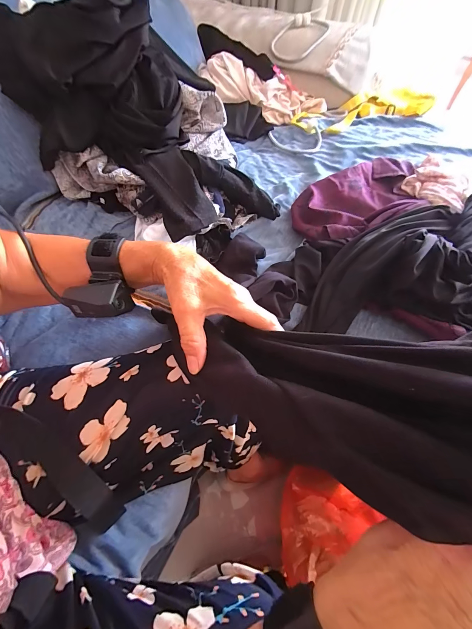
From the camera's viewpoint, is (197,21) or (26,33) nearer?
(26,33)

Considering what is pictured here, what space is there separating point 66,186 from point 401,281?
2.012 feet

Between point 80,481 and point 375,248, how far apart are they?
0.479m

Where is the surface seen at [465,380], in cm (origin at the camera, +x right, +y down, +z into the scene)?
(11.8, 3.4, 14.3)

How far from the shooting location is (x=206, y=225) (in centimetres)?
45.7

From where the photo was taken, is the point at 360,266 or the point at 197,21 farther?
the point at 197,21

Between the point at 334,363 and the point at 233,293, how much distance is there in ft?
0.338

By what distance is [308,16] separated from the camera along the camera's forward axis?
0.828 meters

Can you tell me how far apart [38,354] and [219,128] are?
21.40 inches

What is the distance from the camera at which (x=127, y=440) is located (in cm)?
30.3

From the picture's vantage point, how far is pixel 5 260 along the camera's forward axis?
287mm

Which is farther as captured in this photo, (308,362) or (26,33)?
(26,33)

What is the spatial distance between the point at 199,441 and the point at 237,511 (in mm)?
935

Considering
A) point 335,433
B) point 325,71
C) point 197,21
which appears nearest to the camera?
point 335,433

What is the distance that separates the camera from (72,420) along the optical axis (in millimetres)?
298

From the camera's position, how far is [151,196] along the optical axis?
492mm

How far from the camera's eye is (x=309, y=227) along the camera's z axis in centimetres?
52.0

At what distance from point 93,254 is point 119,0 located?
508 mm

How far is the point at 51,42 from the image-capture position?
0.452 m

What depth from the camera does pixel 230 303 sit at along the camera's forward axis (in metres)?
0.248

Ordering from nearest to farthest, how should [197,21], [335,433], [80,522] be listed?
[335,433] < [80,522] < [197,21]

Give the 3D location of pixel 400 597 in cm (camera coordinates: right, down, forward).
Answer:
(8.8, 15.0, 14.8)

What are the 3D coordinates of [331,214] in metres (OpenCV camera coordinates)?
(0.177, -0.185, 0.515)
